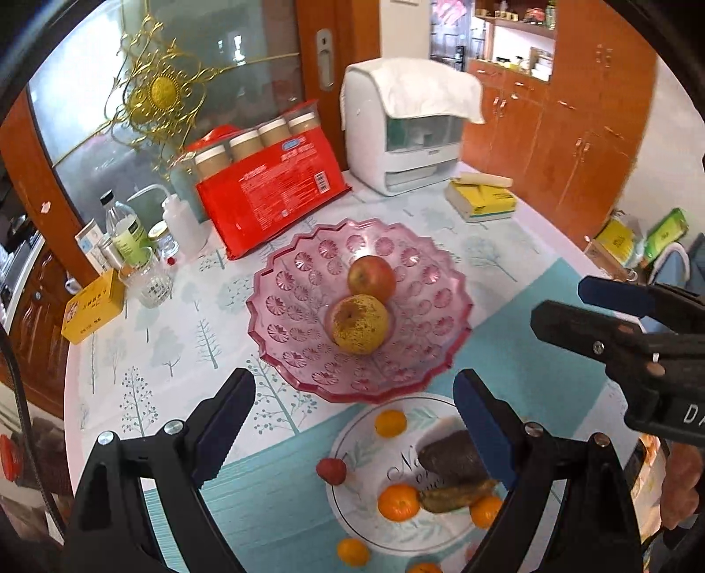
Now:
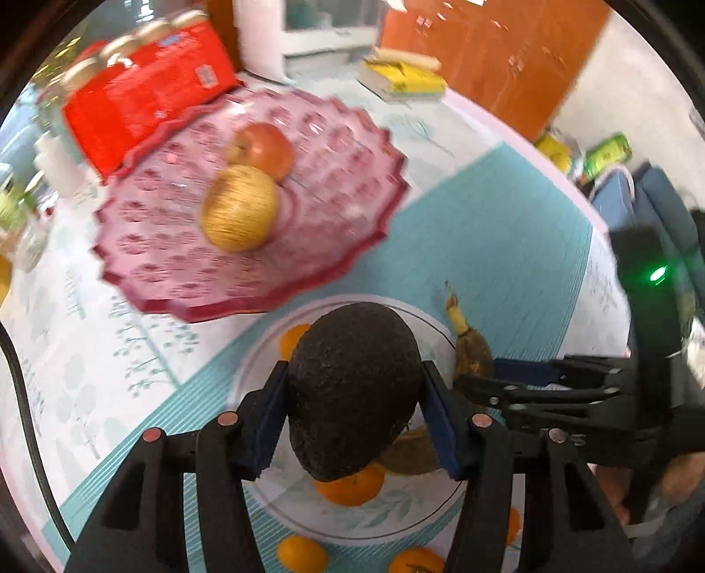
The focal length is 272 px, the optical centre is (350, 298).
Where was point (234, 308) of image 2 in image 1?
[357, 399]
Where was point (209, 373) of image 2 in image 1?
[321, 428]
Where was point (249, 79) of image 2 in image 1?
[354, 182]
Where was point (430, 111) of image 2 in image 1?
[501, 232]
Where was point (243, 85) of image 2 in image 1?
[351, 190]
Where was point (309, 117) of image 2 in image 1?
[407, 250]
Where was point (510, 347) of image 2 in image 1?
hidden
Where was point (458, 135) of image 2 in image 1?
[521, 256]
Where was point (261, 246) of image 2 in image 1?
[371, 353]
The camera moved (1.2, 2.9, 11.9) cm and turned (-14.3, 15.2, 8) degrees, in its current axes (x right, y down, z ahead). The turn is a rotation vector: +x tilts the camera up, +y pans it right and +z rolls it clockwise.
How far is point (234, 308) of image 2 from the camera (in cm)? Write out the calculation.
Match in image 1: (357, 399)
Lens distortion: too large to triangulate
Estimated depth ≈ 13.2 cm
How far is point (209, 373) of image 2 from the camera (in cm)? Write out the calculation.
Match in image 1: (321, 428)
Lens distortion: too large to triangulate
Estimated depth ≈ 18.0 cm
